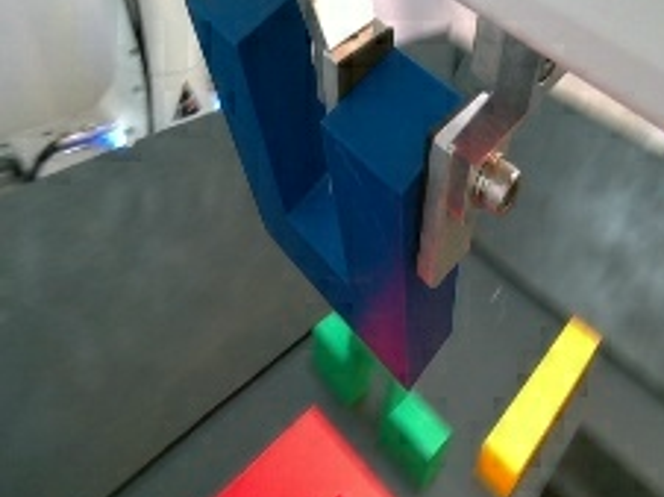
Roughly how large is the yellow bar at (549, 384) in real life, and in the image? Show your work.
Physical size ≈ 20.7 cm
Opposite edges: (487, 484), (586, 328)
Size in the image = √((586 - 487)² + (484 - 328)²) = 185 px
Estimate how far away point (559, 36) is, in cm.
6.8
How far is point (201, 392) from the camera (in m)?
0.451
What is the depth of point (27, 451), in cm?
36.3
